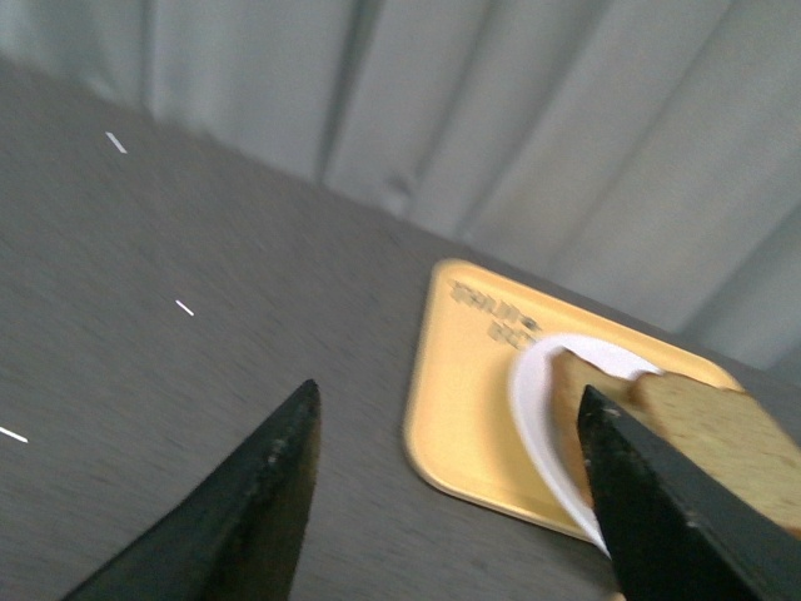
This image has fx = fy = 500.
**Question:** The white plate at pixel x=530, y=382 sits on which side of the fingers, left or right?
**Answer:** right

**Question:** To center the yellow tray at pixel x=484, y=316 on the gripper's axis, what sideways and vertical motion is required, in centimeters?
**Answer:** 6.8 to the right and 16.8 down

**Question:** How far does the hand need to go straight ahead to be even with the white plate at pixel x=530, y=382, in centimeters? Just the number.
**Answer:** 20.4

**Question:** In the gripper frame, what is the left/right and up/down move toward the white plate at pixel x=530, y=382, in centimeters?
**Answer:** 8.3 to the right and 15.8 down

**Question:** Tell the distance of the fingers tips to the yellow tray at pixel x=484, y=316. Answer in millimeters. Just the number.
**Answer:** 362

